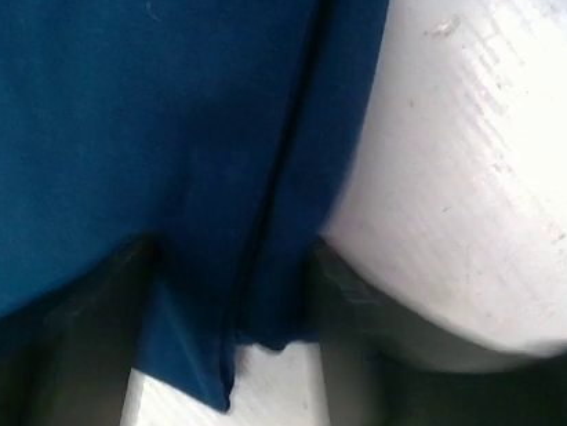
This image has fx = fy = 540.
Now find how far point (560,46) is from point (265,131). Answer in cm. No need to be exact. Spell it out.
seven centimetres

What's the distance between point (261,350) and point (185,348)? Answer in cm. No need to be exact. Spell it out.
two centimetres

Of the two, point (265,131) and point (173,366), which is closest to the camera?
point (265,131)

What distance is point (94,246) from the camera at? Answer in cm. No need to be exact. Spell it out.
sixteen centimetres

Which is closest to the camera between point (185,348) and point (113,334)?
point (113,334)

